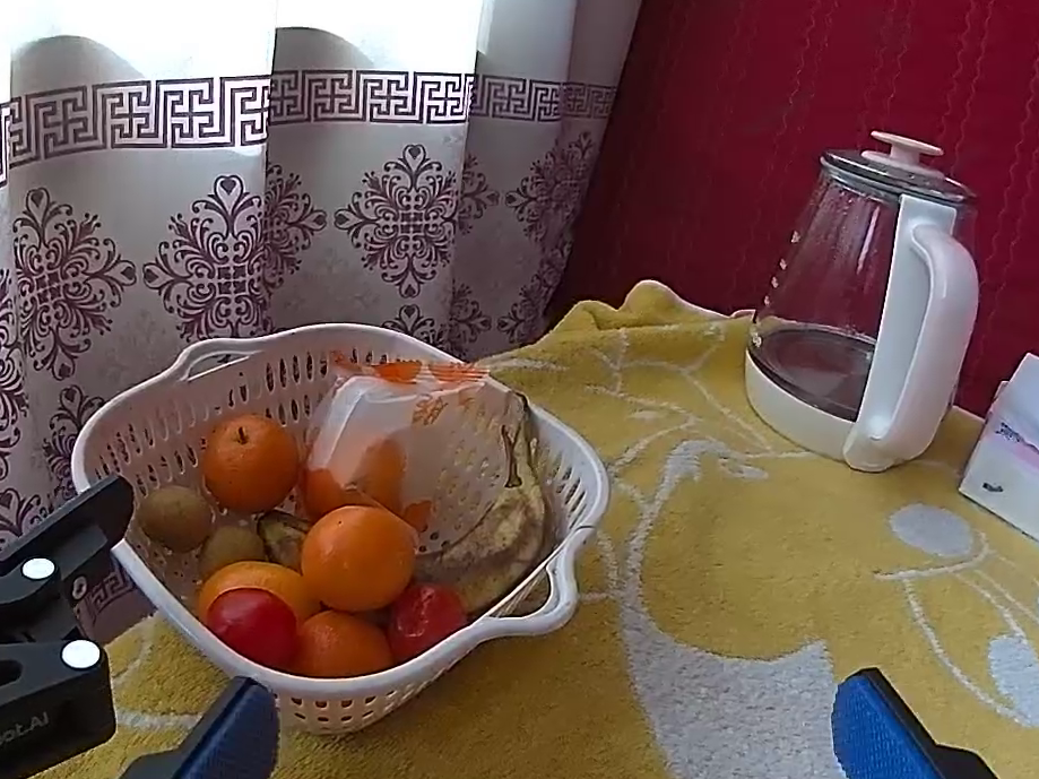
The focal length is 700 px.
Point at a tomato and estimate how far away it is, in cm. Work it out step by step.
Position in the image: (425, 611)
Opposite edges: (387, 637), (456, 594)
Apparent size = sqrt((456 - 387)**2 + (637 - 594)**2) = 81 px
True size ~ 2.7 cm
Depth = focal length * true size / apparent size = 700 * 2.7 / 81 = 23.3 cm
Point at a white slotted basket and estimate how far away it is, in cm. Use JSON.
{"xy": [149, 432], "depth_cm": 23.9}
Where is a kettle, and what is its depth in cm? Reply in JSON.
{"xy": [865, 319], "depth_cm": 38.7}
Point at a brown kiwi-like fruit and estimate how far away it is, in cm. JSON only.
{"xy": [174, 513], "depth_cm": 23.3}
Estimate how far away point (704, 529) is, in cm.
33.5
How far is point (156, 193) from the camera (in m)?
0.399
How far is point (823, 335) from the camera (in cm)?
41.0
